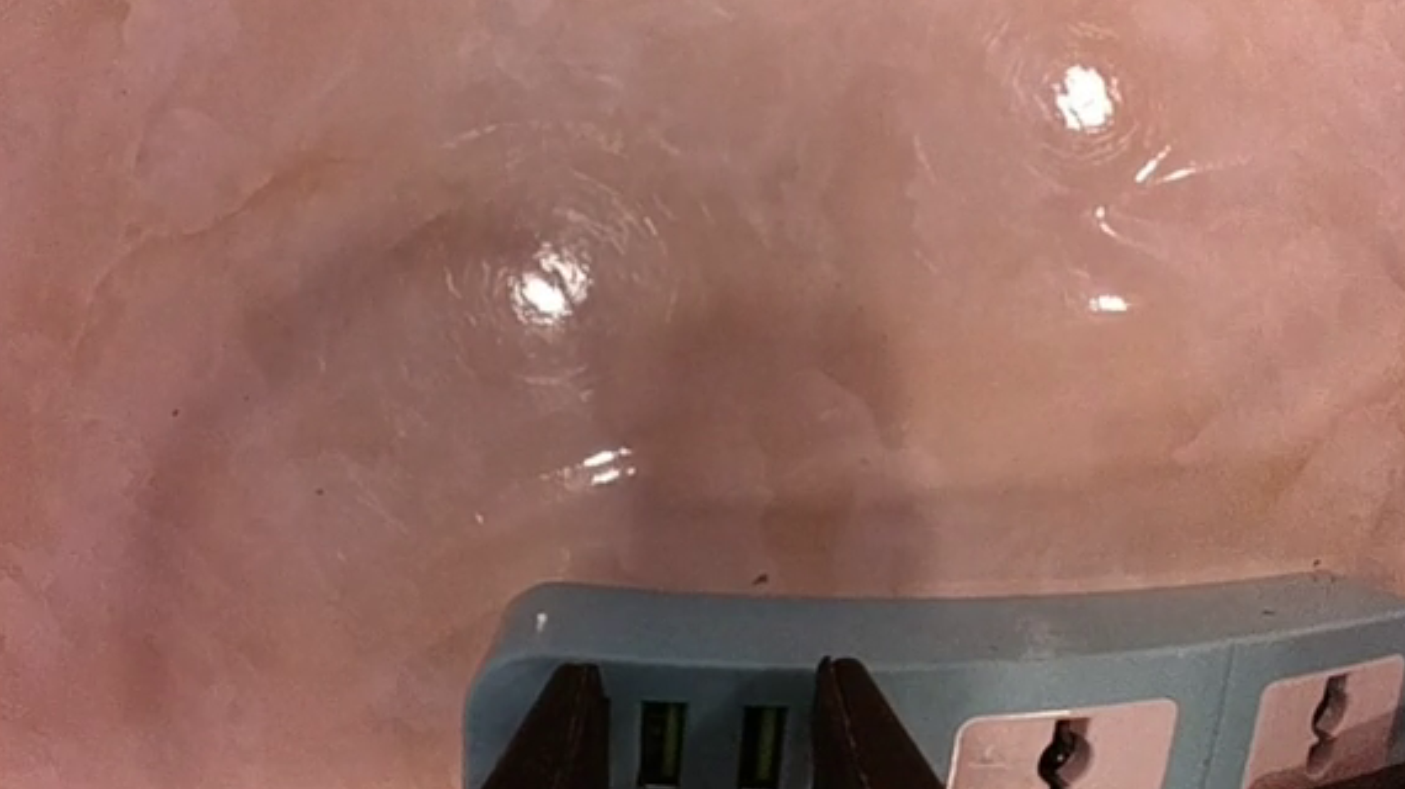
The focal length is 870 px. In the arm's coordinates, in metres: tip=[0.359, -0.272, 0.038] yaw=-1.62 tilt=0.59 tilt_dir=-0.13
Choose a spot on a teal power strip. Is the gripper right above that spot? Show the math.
Teal power strip: at (706, 676)
Where the gripper would land: (705, 693)
Offset right in the image ≈ 0.000 m
Offset up in the image ≈ 0.002 m
Image right, in the arm's axes = (cos(yaw), sin(yaw)) = (cos(-1.62), sin(-1.62)) = (-0.049, -0.999)
Image up, in the arm's axes = (-sin(yaw), cos(yaw)) = (0.999, -0.049)
Move = offset right × image right + offset up × image up = 0.000 × (-0.049, -0.999) + 0.002 × (0.999, -0.049) = (0.002, 0.000) m
New position = tip + move = (0.359, -0.272) + (0.002, 0.000) = (0.361, -0.272) m
Length of the move = √(0.002² + 0.000²) = 0.002 m
Lined up (within 0.02 m)? 0.002 < 0.02, so yes
